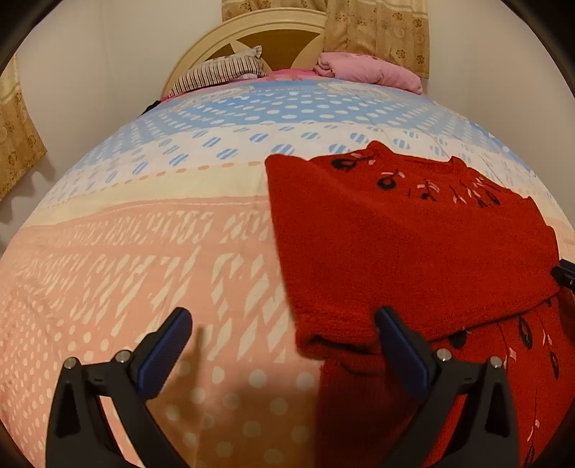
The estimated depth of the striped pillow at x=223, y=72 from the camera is 969 millimeters.
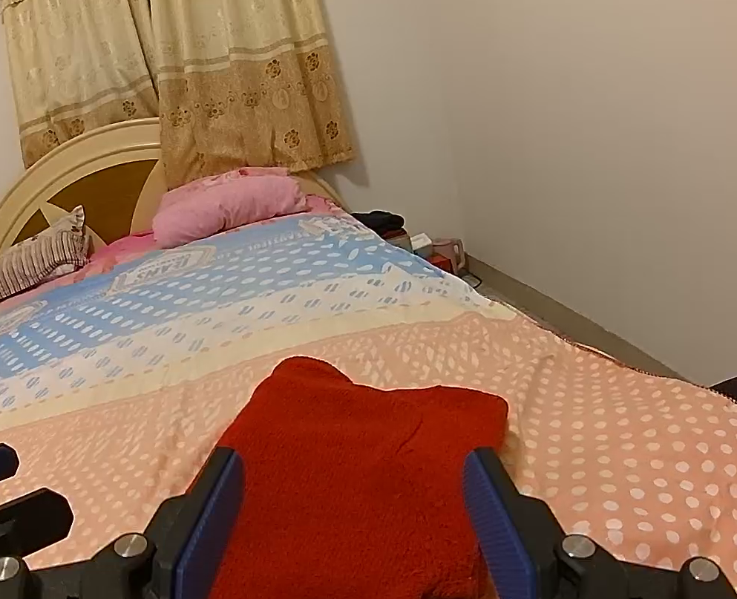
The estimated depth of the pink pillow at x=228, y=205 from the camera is 1474 millimeters.
